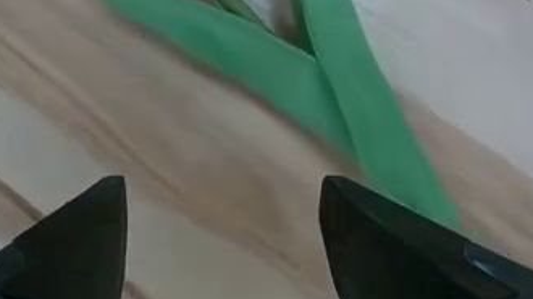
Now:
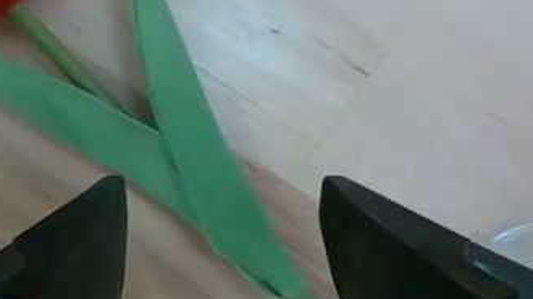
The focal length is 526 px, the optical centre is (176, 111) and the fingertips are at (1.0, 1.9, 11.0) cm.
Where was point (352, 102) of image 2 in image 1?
[507, 29]
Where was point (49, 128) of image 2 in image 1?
[204, 57]
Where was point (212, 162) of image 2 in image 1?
[367, 90]
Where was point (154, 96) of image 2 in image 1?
[310, 22]
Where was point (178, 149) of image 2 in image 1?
[335, 76]
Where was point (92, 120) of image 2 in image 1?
[249, 48]
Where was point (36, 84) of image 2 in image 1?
[193, 12]
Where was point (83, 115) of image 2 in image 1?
[240, 43]
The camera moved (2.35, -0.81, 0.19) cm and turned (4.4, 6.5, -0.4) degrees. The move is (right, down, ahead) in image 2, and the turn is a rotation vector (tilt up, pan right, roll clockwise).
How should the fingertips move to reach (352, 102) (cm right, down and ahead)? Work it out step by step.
In image 1: (507, 29)
Lens distortion: small
Without the rotation = (507, 29) rotated by (-4.4, -6.5, 0.4) degrees = (427, 76)
Disparity in x = 427 − 352 = 75 px
Pixels from centre = 427 − 176 = 251 px
Depth = (focal length × move right − pixels from centre × move ahead) / disparity = (526 × 2.35 − 251 × 0.19) / 75 = (1236.1 − 47.69) / 75 = 1188.41 / 75 = 15.8 cm
Right of the camera = (x − centre x) × depth / focal length = (352 − 176) × 15.8 / 526 = 5.3 cm
Down from the camera = (y − centre y) × depth / focal length = (102 − 111) × 15.8 / 526 = -0.3 cm
From the fingertips = (right, down, depth) − fingertips = (5.3, -0.3, 15.8) − (1.0, 1.9, 11.0) = (4.3, -2.2, 4.8) cm
Would closing now pinch that exact spot? no
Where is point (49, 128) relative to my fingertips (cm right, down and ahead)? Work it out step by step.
In image 1: (204, 57)
Lens distortion: small
Without the rotation = (204, 57) rotated by (-4.4, -6.5, 0.4) degrees = (144, 98)
Disparity in x = 144 − 49 = 95 px
Pixels from centre = 144 − 176 = -32 px
Depth = (focal length × move right − pixels from centre × move ahead) / disparity = (526 × 2.35 − (-32) × 0.19) / 95 = (1236.1 − (-6.08)) / 95 = 1242.18 / 95 = 13.1 cm
Right of the camera = (x − centre x) × depth / focal length = (49 − 176) × 13.1 / 526 = -3.2 cm
Down from the camera = (y − centre y) × depth / focal length = (128 − 111) × 13.1 / 526 = 0.4 cm
From the fingertips = (right, down, depth) − fingertips = (-3.2, 0.4, 13.1) − (1.0, 1.9, 11.0) = (-4.2, -1.5, 2.1) cm
Would closing now pinch that exact spot? no
